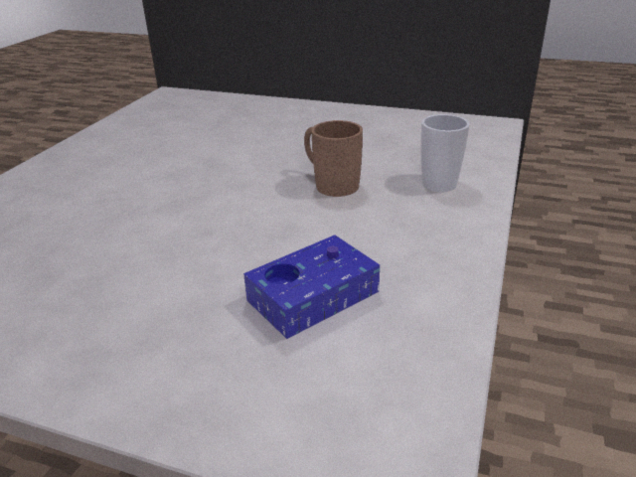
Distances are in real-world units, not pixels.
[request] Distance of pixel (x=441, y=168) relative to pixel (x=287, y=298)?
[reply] 14.5 in
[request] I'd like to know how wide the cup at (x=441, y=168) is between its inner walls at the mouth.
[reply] 2.4 in
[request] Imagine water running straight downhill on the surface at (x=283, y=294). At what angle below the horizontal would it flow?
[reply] 0°
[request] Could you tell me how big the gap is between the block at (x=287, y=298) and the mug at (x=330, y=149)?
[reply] 6.6 in
